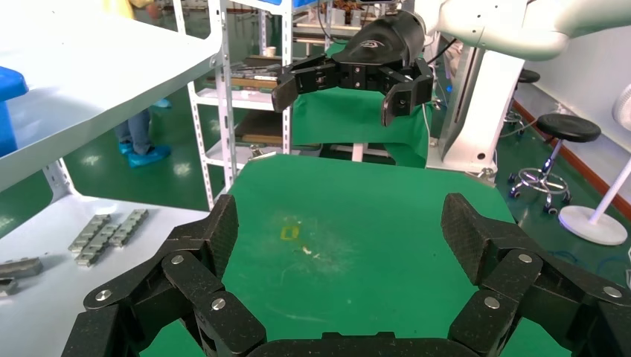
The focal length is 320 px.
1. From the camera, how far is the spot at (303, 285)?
Seen from the camera, the spot at (303, 285) lies at a depth of 0.49 m.
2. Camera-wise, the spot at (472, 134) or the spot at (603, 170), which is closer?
Of the spot at (472, 134) and the spot at (603, 170), the camera is closer to the spot at (472, 134).
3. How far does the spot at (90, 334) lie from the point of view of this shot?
The spot at (90, 334) has a depth from the camera of 0.08 m.
